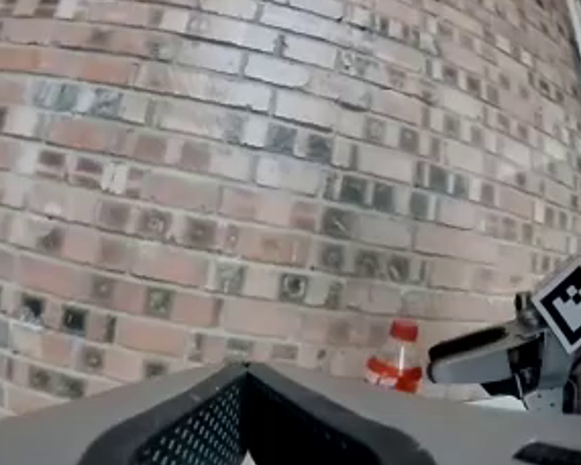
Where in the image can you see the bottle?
[396,355]

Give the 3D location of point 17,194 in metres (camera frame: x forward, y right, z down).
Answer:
(0.397, -0.457, -0.055)

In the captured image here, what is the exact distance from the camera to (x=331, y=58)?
1.760 ft

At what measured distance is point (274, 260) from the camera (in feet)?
1.676

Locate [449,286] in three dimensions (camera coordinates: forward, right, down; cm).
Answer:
(60.5, 32.4, 11.3)

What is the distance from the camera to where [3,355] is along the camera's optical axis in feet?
1.280

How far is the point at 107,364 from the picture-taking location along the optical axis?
1.448 ft

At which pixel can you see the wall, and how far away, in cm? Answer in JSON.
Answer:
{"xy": [208, 90], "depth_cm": 47.9}

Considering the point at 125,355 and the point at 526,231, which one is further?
the point at 526,231

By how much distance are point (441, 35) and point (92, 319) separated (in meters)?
0.921

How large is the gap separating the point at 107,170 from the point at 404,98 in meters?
0.576

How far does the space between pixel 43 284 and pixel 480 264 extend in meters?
0.839

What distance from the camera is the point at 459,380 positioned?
0.283 metres

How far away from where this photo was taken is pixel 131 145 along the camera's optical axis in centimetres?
44.8

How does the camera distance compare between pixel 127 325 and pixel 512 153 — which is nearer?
pixel 127 325

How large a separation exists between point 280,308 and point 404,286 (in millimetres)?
242

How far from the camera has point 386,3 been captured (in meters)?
0.571

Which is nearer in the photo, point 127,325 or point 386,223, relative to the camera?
point 127,325

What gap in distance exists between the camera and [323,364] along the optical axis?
0.536 m
